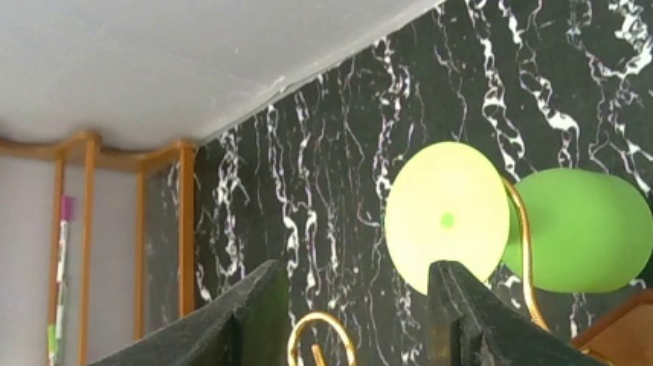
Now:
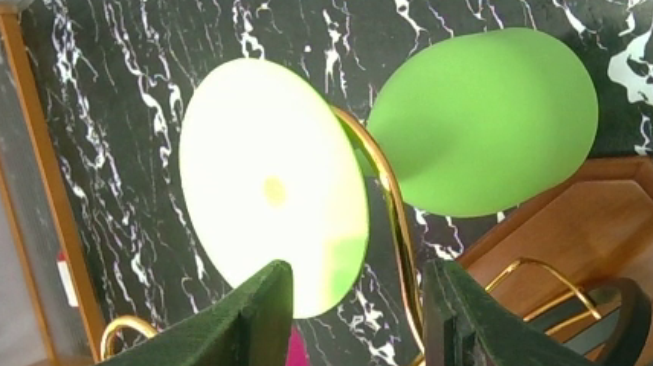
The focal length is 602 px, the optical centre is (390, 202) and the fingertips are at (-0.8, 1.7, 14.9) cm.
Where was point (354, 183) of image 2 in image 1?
[503, 216]
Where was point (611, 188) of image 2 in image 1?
out of view
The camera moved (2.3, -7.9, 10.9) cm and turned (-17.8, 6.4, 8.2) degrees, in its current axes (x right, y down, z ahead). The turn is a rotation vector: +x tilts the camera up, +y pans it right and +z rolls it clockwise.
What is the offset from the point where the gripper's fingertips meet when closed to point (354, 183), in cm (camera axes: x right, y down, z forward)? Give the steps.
In image 1: (503, 216)
Lens distortion: small
Corrected for the turn = (503, 216) rotated by (17.8, -6.4, -8.2) degrees = (425, 13)
Shift in y = 13 − 183 = -170 px
Pixels from centre = 13 − 202 = -189 px
Depth = (focal length × move down − pixels from centre × move ahead) / shift = (602 × (-7.9) − (-189) × 10.9) / (-170) = (-4755.8 − (-2060.1)) / (-170) = -2695.7 / (-170) = 15.9 cm
Right of the camera = (x − centre x) × depth / focal length = (354 − 390) × 15.9 / 602 = -1.0 cm
Down from the camera = (y − centre y) × depth / focal length = (183 − 202) × 15.9 / 602 = -0.5 cm
Offset = (right, down, depth) − fingertips = (-1.0, -0.5, 15.9) − (-0.8, 1.7, 14.9) = (-0.2, -2.2, 1.0) cm
Would closing now pinch that exact spot? no
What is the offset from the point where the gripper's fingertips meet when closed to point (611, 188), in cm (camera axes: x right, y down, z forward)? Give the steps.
In image 1: out of view, so can't triangulate
Depth by eye ≈ 35.8 cm
Right of the camera = (x − centre x) × depth / focal length = (611 − 390) × 35.8 / 602 = 13.1 cm
Down from the camera = (y − centre y) × depth / focal length = (188 − 202) × 35.8 / 602 = -0.8 cm
Offset = (right, down, depth) − fingertips = (13.1, -0.8, 35.8) − (-0.8, 1.7, 14.9) = (13.9, -2.5, 20.9) cm
Would closing now pinch that exact spot? no
